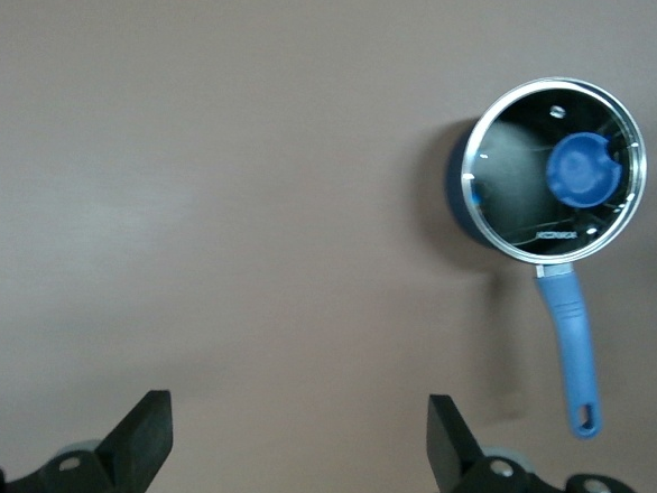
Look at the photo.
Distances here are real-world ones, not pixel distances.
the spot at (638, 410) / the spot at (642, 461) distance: 6.3 cm.
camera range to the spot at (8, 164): 47.6 cm.
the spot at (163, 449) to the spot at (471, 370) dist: 43.1 cm.
